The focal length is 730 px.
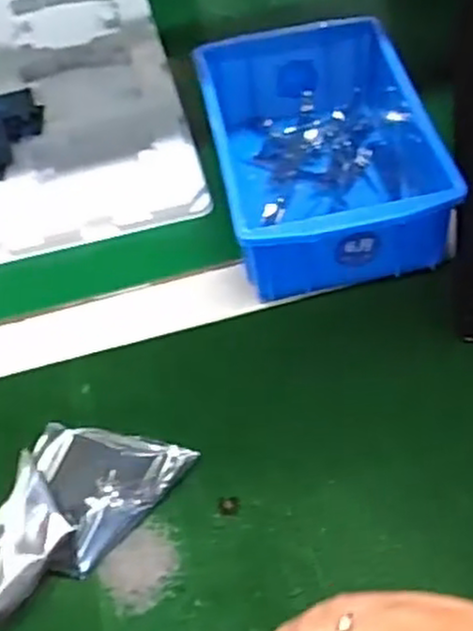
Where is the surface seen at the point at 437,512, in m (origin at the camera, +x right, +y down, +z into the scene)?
(0.105, 0.102, 0.366)

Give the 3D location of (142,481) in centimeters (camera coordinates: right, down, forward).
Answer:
(-5.1, 9.0, 39.4)

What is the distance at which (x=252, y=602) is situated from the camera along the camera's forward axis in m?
0.346

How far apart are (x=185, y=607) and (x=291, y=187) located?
0.295m

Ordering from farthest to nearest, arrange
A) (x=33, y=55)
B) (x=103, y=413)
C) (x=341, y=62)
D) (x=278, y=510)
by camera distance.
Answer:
(x=33, y=55) > (x=341, y=62) > (x=103, y=413) > (x=278, y=510)

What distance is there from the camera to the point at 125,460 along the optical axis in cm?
40.3

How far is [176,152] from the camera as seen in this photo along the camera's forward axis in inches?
22.12

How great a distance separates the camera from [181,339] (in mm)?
461

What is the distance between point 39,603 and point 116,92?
1.318 feet

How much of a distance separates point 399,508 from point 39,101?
0.421 m

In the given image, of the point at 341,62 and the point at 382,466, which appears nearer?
the point at 382,466

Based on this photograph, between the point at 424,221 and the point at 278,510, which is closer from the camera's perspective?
the point at 278,510

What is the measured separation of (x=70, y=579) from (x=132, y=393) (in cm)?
11.5

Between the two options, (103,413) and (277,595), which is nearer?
(277,595)

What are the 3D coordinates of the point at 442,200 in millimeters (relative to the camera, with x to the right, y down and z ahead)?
(117, -64, 422)

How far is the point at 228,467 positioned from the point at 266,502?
0.103ft

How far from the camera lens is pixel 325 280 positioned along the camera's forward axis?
45.7 centimetres

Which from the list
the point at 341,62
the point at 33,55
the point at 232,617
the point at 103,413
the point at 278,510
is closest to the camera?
the point at 232,617

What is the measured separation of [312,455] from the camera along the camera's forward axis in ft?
1.323

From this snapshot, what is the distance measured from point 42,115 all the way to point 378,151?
255mm

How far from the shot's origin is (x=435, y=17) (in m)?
0.688

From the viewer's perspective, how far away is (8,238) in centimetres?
52.3

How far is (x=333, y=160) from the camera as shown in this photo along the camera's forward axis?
1.771 ft
